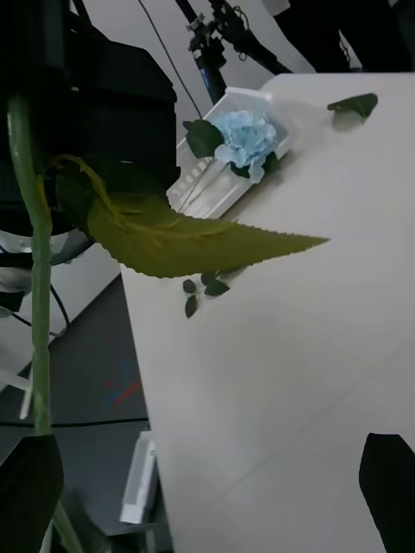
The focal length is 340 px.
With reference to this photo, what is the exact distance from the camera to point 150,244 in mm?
95

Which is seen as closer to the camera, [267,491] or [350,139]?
[267,491]

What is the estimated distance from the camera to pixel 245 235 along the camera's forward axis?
96 millimetres

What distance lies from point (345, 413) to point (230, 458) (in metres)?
0.154

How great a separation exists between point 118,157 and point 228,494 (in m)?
0.402

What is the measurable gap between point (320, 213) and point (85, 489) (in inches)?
71.49

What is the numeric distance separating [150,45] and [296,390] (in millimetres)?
2224

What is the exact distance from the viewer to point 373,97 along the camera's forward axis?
0.622 meters

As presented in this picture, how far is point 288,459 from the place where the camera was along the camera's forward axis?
369 mm

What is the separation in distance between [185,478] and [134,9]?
2.308 m

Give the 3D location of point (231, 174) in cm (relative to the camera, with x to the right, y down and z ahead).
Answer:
(6.9, -25.2, 82.6)

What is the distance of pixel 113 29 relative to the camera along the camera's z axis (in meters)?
1.895

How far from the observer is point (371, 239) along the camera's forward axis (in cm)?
45.4

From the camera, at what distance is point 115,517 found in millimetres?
1475

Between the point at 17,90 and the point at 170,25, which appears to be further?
the point at 170,25

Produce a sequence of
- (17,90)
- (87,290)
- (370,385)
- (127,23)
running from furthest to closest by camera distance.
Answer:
(87,290) > (127,23) > (370,385) > (17,90)

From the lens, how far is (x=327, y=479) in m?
0.332

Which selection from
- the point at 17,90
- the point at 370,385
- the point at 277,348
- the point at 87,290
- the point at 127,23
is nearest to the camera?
the point at 17,90

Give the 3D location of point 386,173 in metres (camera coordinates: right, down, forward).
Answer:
(0.273, -0.155, 0.501)

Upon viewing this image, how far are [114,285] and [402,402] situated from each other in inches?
102.64

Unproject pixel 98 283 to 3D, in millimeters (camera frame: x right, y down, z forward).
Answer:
(-840, 50, 2745)

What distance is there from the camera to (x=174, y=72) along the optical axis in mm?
2088

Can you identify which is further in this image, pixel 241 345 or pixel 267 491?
pixel 241 345
